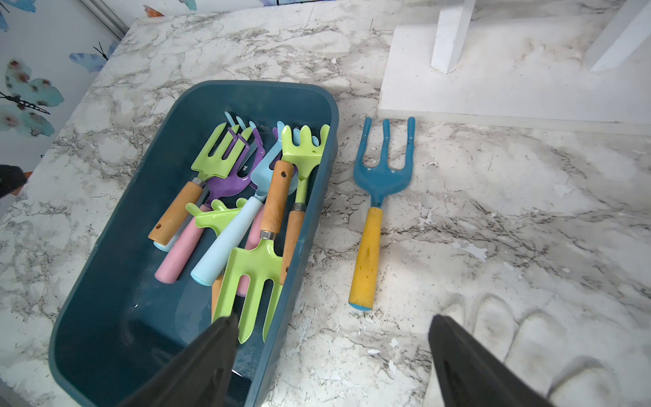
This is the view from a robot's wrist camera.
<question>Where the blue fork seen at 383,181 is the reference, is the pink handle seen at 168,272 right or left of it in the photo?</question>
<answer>left</answer>
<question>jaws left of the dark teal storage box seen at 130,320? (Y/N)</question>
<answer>N</answer>
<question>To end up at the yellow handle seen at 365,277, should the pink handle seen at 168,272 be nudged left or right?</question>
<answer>right</answer>
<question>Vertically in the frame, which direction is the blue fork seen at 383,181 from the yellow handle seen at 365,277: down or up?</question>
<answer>up</answer>
